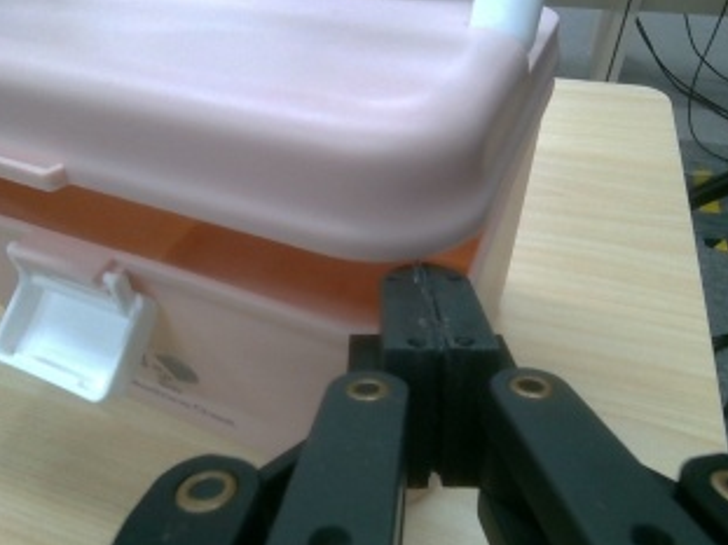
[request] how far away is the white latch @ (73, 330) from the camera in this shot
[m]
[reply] 0.155m.
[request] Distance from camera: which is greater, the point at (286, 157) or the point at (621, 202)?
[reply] The point at (621, 202).
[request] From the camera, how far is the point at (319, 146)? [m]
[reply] 0.080m.
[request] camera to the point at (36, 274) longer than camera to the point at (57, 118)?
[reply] Yes.
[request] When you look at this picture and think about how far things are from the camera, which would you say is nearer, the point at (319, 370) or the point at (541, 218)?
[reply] The point at (319, 370).
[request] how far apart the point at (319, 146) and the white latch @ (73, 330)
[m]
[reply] 0.116m.
